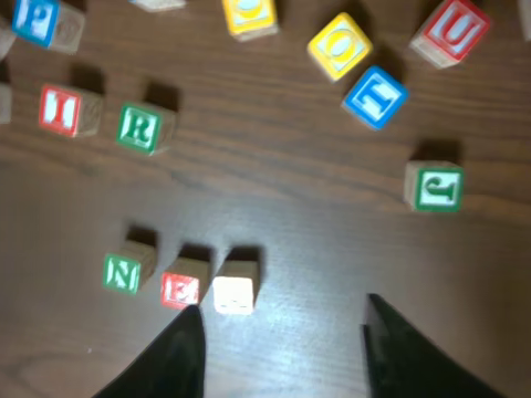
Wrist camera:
Leave the leftmost of the two items and take the other. Which one gets taken, the yellow cube at [340, 45] or the green-faced cube at [434, 187]?
[A] the green-faced cube [B] the yellow cube
A
Suppose someone mistakenly exchanged the positions of the green-faced cube at [434, 187] and the yellow cube at [340, 45]. Would the yellow cube at [340, 45] end up on the right or left of the green-faced cube at [434, 187] from this camera's view?
[A] right [B] left
A
In top-left-origin pixel coordinates, would checking whether the y of the green-faced cube at [434, 187] exceeds the y of the red-faced cube at [453, 31] return true?
[A] no [B] yes
B
